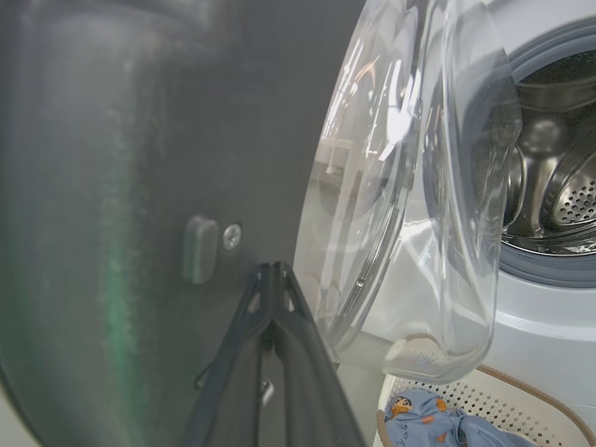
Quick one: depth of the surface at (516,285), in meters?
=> 0.461 meters
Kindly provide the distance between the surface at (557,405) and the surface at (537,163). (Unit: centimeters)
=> 44.1 centimeters
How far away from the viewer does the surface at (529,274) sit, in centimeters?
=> 44.9 centimeters
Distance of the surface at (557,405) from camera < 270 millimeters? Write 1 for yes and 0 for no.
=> 0
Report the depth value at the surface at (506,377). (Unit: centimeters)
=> 48.5 centimeters
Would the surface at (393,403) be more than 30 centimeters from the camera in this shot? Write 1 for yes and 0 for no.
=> 1
